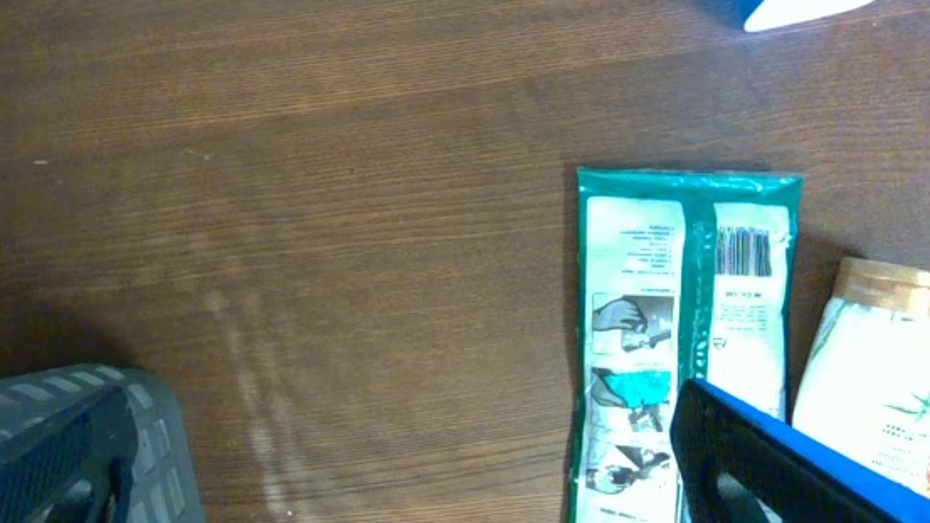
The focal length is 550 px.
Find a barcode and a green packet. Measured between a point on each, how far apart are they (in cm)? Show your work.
Barcode: at (744, 248), depth ≈ 34.4 cm
Green packet: at (686, 243), depth ≈ 34.5 cm
Gap in the image plane ≈ 3.6 cm
Depth gap = 34.5 - 34.4 = 0.1 cm
Straight-line distance = sqrt(gap in the image plane^2 + depth gap^2) = sqrt(3.6^2 + 0.1^2) = 3.6 cm
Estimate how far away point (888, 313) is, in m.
0.31
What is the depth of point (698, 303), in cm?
34.4
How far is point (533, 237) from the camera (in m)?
0.37
